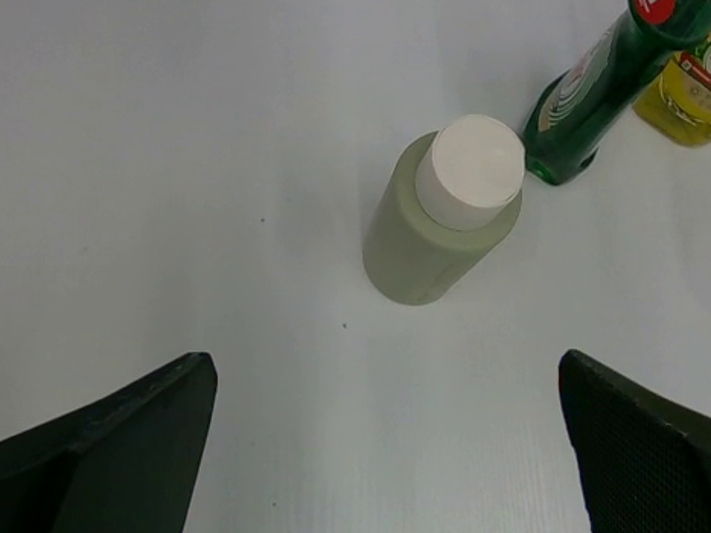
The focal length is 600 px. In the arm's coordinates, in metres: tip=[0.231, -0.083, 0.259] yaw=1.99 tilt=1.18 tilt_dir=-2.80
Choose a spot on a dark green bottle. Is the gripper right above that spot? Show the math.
Dark green bottle: at (676, 0)
Spot straight below the gripper: (321, 434)
Offset right in the image: about 0.163 m
Offset up in the image: about 0.203 m
Image right, in the arm's axes = (cos(yaw), sin(yaw)) = (cos(1.99), sin(1.99)) = (-0.407, 0.913)
Image up, in the arm's axes = (-sin(yaw), cos(yaw)) = (-0.913, -0.407)
Move = offset right * image right + offset up * image up = 0.163 * (-0.407, 0.913) + 0.203 * (-0.913, -0.407) = (-0.252, 0.066) m
New position = tip + move = (0.231, -0.083) + (-0.252, 0.066) = (-0.021, -0.017) m
Distance to move = sqrt((-0.252)^2 + 0.066^2) = 0.260 m
Lined up (within 0.02 m)? 0.260 >= 0.02, so no
